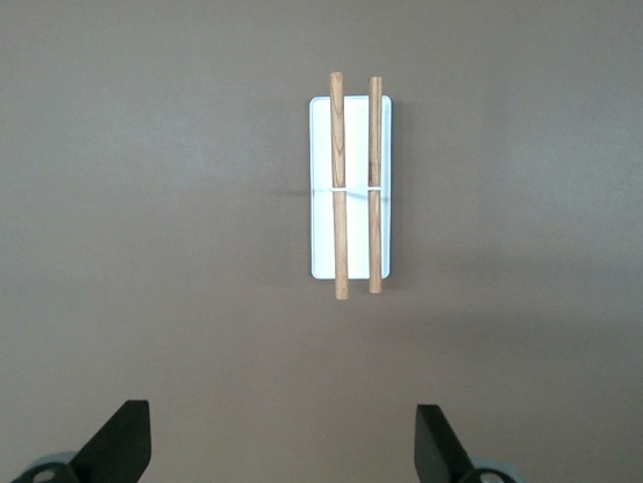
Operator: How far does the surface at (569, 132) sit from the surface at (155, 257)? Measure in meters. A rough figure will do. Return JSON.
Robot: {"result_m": 0.58}
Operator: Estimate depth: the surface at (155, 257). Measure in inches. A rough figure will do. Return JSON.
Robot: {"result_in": 25}
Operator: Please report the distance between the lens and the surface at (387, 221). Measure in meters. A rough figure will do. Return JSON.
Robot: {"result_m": 0.61}
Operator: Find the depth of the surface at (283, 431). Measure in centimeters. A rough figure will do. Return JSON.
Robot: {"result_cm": 65}
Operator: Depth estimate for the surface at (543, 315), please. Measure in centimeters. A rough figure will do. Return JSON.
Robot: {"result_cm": 62}
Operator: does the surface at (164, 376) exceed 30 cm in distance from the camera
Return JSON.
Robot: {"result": true}
